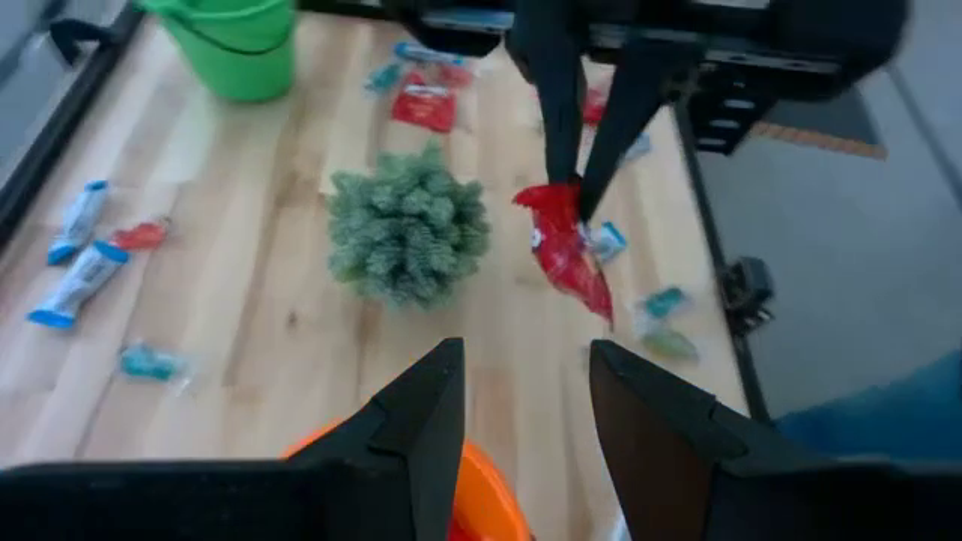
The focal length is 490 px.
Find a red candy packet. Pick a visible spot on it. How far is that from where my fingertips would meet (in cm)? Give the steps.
Where the fingertips would meet: at (530, 360), depth ~ 11.0 cm
Red candy packet: at (426, 105), depth ~ 61.4 cm
Ahead = object depth - fingertip depth = 61.4 - 11.0 = 50.4 cm
Right of the fingertips ~ -8.5 cm
Down from the fingertips ~ -23.3 cm
Straight-line distance = sqrt(ahead**2 + right**2 + down**2) = sqrt(50.4**2 + (-8.5)**2 + (-23.3)**2) = 56.2 cm
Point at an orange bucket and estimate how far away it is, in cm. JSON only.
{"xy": [489, 517], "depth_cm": 30.7}
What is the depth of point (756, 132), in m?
1.956
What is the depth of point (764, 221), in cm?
172.4
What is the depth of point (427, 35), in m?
0.225
